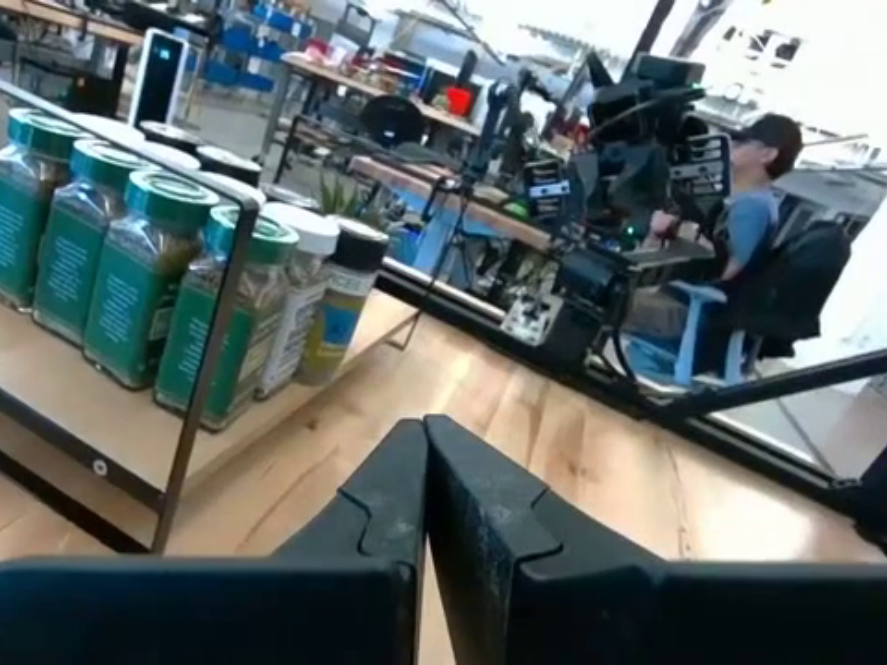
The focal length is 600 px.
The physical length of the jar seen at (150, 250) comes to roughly 109 mm.
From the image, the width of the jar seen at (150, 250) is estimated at 43 mm.
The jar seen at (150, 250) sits 287 mm from the camera.
